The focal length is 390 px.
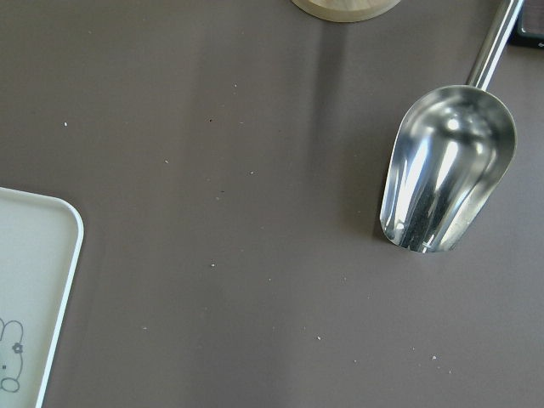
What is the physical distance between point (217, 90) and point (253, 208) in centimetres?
12.7

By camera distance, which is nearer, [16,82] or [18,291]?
[18,291]

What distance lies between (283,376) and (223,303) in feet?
0.28

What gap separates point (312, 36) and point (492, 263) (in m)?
0.28

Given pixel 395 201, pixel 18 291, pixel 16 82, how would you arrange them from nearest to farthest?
pixel 395 201 → pixel 18 291 → pixel 16 82

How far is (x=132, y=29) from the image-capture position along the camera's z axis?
0.42 m

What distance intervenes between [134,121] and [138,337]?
21.2 centimetres

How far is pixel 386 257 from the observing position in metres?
0.36

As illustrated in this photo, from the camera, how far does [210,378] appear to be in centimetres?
35.8

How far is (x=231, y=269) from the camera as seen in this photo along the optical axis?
1.218 feet

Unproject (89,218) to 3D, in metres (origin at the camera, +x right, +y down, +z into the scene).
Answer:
(-0.180, 0.016, 0.387)

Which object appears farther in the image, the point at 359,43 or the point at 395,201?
the point at 359,43

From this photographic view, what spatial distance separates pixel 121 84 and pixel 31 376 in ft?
0.97

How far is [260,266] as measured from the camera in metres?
0.37

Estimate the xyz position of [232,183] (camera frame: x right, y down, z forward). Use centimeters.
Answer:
(-4.0, -1.9, 38.4)

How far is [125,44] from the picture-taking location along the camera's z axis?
0.41m

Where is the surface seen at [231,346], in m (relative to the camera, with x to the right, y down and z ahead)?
(-0.038, 0.132, 0.361)

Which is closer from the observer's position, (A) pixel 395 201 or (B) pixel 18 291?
(A) pixel 395 201

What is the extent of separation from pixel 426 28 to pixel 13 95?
433 millimetres

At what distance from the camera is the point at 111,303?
0.37 meters

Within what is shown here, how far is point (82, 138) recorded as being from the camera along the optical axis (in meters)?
0.40

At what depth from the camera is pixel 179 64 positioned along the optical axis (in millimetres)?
406

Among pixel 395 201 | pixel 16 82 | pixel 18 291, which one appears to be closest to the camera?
pixel 395 201
